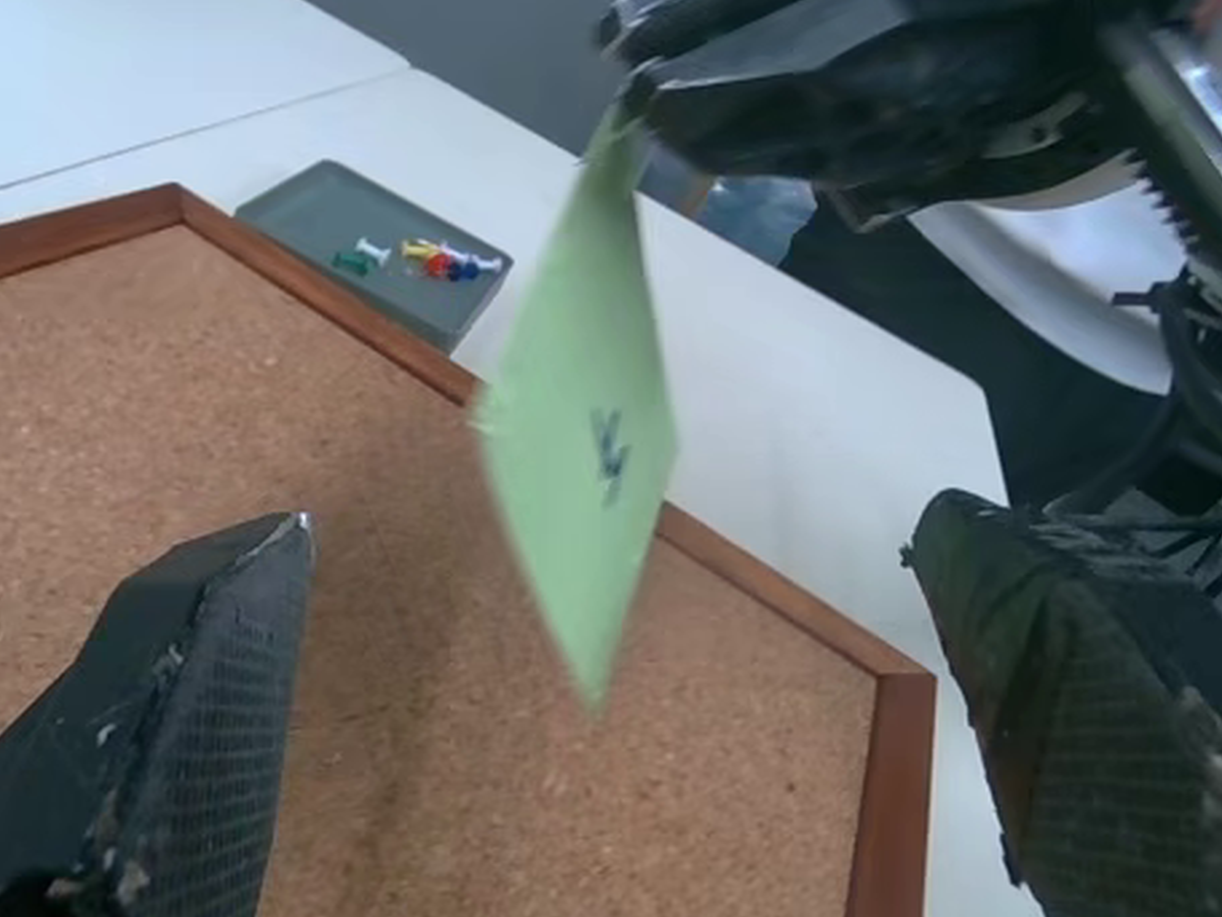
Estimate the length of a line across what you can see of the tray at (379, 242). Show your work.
True size ≈ 9.5 cm
Endpoints: (284, 181), (483, 308)
Size in pixels = √((483 − 284)² + (308 − 181)²) = 236 px
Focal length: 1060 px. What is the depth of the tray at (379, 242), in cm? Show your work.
Distance from the camera = focal length × true size / size in pixels = 1060 × 9.5 / 236 = 42.7 cm
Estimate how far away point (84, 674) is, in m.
0.070
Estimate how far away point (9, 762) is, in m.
0.064
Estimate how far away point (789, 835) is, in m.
0.244
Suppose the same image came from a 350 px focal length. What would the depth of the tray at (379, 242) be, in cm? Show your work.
Distance from the camera = focal length × true size / size in pixels = 350 × 9.5 / 236 = 14.1 cm
